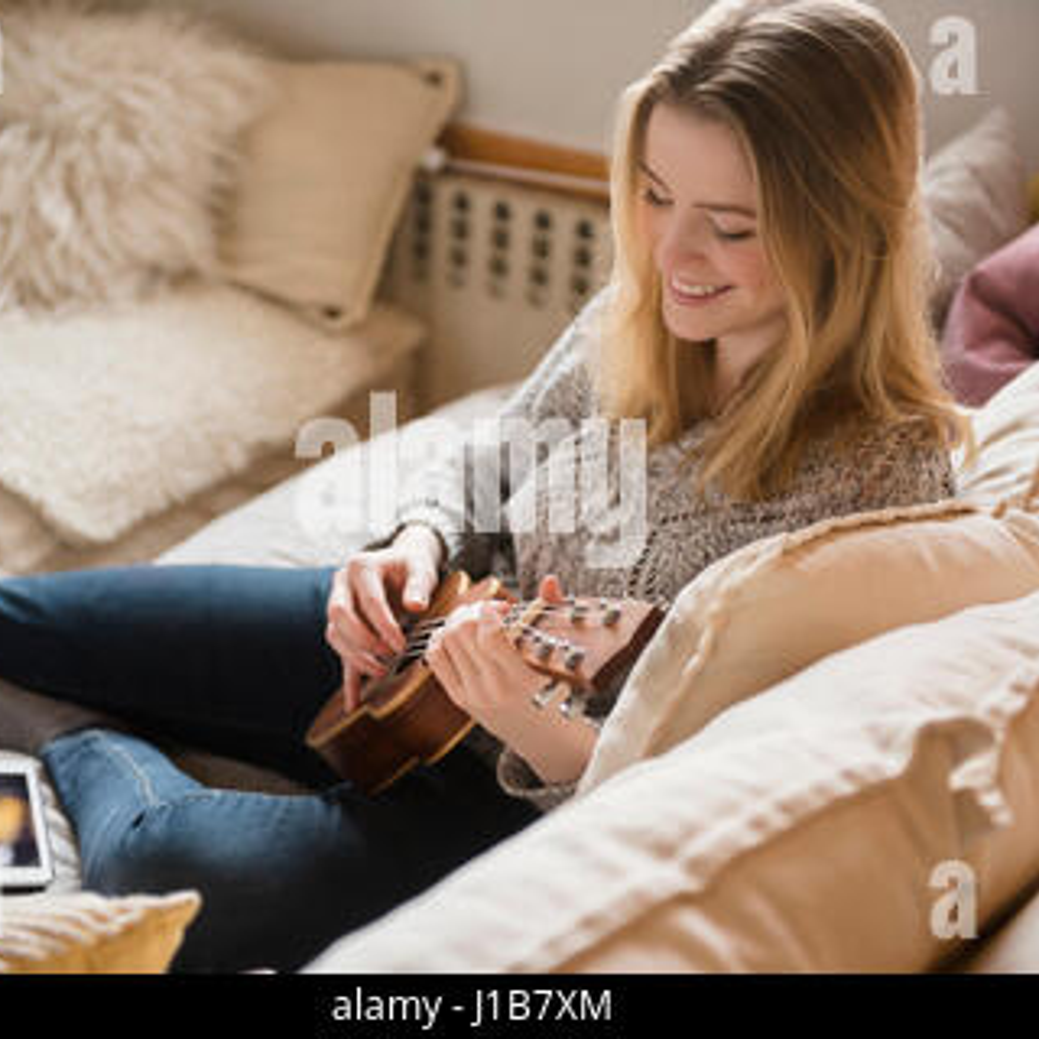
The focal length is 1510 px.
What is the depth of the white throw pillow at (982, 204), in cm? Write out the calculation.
Edge pixels: (1000, 109), (937, 326)
Actual span ≈ 28.0 cm
Span in the image = √((1000 − 937)² + (326 − 109)²) = 226 px
Depth = focal length × actual span ÷ span in the image = 1510 × 28.0 ÷ 226 = 187.1 cm
